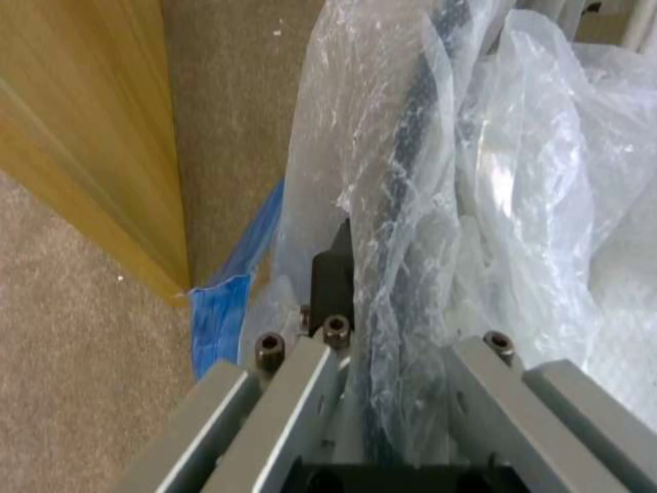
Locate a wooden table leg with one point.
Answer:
(96, 137)

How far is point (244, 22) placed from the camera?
0.617 meters

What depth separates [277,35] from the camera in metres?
0.609

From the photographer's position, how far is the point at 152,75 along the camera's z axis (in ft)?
1.358

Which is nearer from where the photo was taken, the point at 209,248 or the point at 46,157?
the point at 46,157

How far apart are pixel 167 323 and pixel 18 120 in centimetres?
30.9

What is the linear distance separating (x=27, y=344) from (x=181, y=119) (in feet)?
1.029

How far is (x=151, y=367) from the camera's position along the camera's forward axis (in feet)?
1.402

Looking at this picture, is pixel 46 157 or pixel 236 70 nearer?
pixel 46 157

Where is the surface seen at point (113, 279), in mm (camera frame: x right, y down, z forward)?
(-292, 32, 452)

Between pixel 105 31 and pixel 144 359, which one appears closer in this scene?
pixel 105 31

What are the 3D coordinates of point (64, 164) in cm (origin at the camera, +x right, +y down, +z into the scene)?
(-15.7, -3.8, 19.8)

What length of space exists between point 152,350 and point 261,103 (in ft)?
1.097

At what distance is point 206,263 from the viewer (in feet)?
1.559

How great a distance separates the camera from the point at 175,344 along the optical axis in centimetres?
43.8

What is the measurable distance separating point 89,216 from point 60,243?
30.9 centimetres

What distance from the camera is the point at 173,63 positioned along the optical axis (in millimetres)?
581

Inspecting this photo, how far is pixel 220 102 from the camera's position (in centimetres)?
56.5
